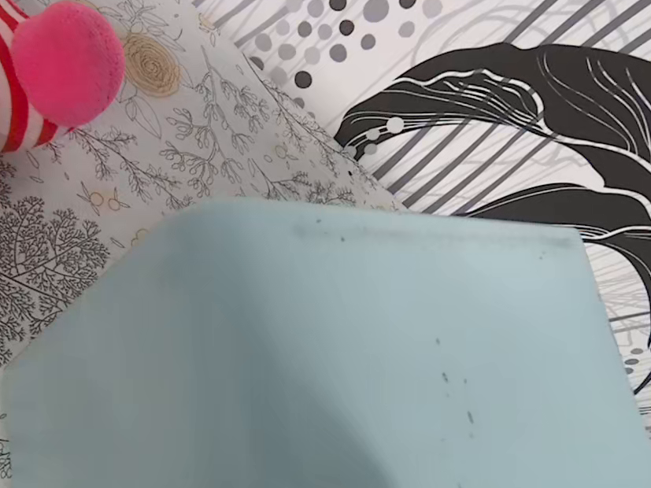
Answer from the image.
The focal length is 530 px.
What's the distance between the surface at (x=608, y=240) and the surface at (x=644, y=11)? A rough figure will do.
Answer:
17 centimetres.
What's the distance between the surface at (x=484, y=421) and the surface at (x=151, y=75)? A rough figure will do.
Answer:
26 centimetres.
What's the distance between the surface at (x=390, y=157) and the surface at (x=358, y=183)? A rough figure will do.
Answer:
3 centimetres.
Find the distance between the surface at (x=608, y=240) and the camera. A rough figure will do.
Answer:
44 centimetres.
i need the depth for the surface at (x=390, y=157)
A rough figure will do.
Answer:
42 centimetres.
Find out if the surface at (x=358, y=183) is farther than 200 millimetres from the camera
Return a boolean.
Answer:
True
